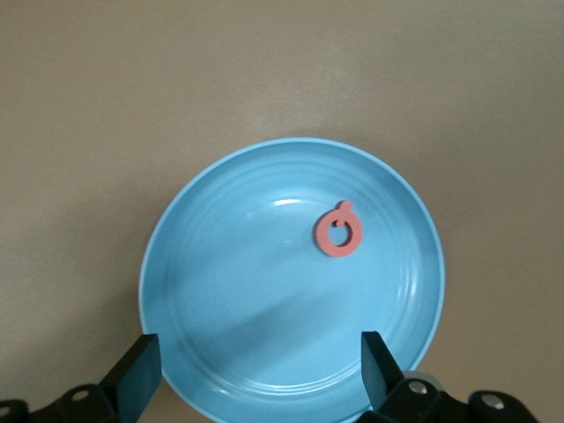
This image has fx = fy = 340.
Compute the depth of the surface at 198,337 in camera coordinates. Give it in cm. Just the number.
22.7
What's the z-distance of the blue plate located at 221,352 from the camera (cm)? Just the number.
23.2
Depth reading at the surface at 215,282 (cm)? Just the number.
22.9
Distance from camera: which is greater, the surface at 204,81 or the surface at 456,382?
surface at 456,382
